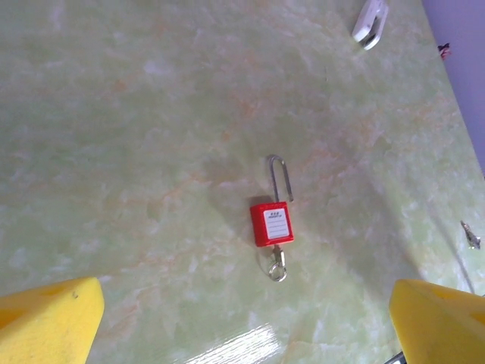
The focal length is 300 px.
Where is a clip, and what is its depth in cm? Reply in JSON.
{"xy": [372, 23], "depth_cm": 49.3}
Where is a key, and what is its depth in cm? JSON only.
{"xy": [279, 264], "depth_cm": 33.5}
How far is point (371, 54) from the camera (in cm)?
51.8
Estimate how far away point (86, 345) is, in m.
0.087
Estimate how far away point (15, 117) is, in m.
0.254
